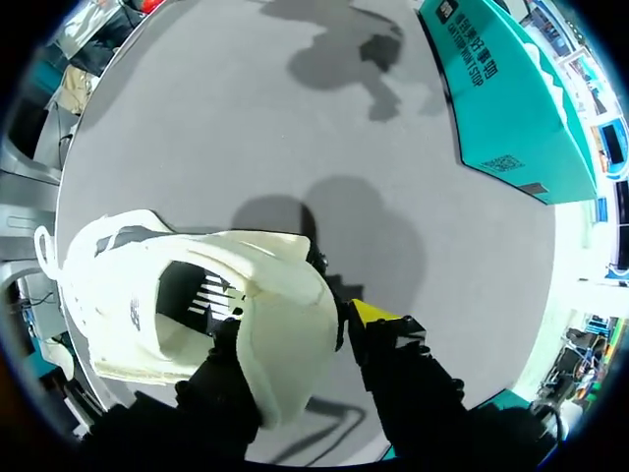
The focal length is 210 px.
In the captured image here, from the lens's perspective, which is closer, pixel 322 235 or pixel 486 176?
pixel 322 235

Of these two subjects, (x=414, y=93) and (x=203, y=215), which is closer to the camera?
(x=203, y=215)

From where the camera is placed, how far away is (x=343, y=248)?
17.3 centimetres

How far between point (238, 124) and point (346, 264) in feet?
0.528

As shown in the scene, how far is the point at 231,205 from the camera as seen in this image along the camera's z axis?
16.6 cm

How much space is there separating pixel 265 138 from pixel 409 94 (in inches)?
6.57

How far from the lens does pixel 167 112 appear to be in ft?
0.527

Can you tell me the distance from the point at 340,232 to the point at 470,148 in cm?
17.3

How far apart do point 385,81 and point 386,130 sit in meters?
0.070

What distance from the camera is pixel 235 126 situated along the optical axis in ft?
0.551

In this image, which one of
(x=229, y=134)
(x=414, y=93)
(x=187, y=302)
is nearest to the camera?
(x=187, y=302)

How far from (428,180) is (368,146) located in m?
0.069

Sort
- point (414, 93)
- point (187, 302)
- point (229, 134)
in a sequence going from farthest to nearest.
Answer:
1. point (414, 93)
2. point (229, 134)
3. point (187, 302)

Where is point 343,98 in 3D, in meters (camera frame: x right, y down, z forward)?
(0.024, -0.127, 0.179)

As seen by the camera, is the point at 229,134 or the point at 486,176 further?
the point at 486,176

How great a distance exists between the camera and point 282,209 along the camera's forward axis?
0.557 feet

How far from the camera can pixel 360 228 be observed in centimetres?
17.5

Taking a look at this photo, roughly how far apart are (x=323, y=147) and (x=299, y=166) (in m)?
0.028

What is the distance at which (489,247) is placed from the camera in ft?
0.621

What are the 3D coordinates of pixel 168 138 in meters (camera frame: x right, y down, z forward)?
(-0.157, -0.092, 0.161)

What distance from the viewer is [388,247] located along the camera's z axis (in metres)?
0.177

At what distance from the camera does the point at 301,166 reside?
0.172 metres

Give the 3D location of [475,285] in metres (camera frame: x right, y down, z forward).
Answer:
(0.181, 0.069, 0.185)
